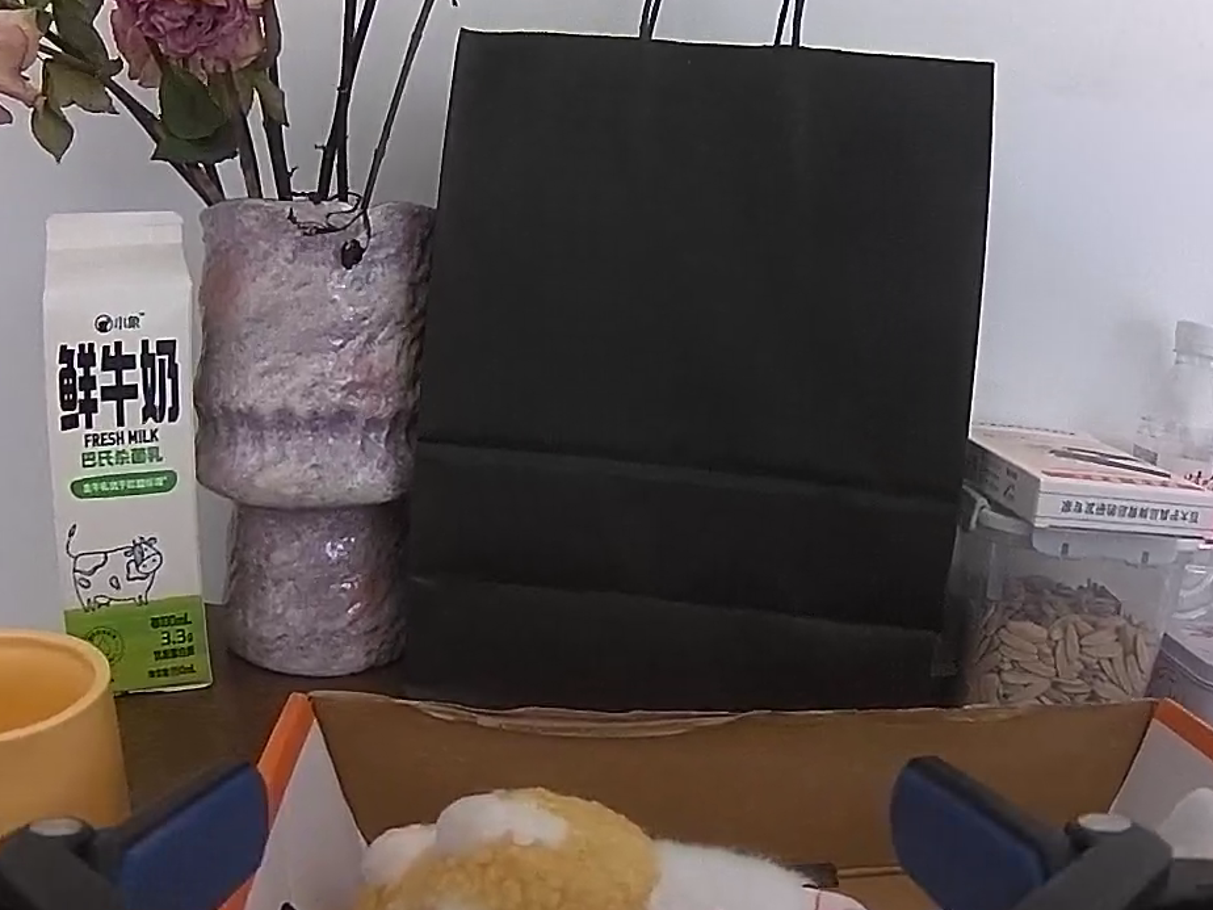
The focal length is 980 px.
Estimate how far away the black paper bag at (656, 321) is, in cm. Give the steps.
Physical span ~ 24.9 cm
Edges: (429, 301), (975, 349)
Span in the image = sqrt((975 - 429)**2 + (349 - 301)**2) = 548 px
Distance from the camera = focal length * physical span / span in the image = 980 * 24.9 / 548 = 44.5 cm
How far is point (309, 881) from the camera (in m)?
0.26
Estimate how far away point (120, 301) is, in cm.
40.3
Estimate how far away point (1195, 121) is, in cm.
46.3
